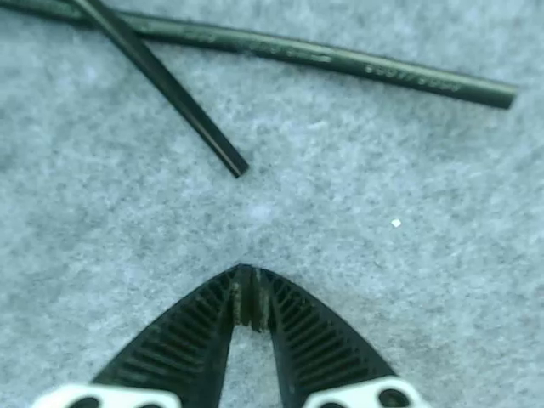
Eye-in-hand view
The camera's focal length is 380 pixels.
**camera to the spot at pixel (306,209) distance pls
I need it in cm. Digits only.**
10.4

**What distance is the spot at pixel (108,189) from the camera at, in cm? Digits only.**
10.4

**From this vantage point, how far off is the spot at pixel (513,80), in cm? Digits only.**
8.7

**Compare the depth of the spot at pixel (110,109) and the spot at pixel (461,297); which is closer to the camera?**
spot at pixel (110,109)

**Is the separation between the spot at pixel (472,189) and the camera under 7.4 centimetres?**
no

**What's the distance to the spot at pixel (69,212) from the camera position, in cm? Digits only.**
10.7

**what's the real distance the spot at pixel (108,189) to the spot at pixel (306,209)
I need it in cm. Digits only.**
5.4

